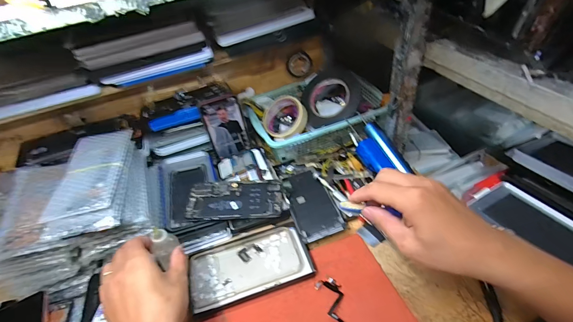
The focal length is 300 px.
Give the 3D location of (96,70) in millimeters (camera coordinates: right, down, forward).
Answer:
(-289, -137, 452)

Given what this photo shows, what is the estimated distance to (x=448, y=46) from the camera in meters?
0.401

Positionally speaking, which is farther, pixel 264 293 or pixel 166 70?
pixel 166 70

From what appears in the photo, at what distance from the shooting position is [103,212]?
38.0 cm

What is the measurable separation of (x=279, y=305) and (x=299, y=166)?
0.865 feet

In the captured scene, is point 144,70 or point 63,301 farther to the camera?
point 144,70

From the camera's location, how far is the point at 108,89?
48.9 cm

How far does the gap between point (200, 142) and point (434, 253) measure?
452 mm

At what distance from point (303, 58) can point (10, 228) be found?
556mm

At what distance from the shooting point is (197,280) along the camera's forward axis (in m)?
0.435

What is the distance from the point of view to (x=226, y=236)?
48.1 cm

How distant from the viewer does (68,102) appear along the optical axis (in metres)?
0.485

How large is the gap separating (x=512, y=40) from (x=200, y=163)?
518 millimetres

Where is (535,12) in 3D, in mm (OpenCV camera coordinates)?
(287, -171, 342)

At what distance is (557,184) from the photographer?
17.93 inches

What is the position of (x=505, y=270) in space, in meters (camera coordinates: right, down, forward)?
(0.188, 0.094, 0.255)

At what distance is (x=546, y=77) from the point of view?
31.8 cm

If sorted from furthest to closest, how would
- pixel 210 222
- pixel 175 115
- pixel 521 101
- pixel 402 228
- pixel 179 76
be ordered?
pixel 179 76 → pixel 175 115 → pixel 210 222 → pixel 521 101 → pixel 402 228

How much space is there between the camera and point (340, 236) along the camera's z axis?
0.469m

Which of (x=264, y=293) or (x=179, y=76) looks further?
(x=179, y=76)

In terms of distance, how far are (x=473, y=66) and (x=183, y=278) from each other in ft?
1.454

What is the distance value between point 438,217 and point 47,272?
51.2 centimetres

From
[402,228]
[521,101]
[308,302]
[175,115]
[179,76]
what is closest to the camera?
[402,228]
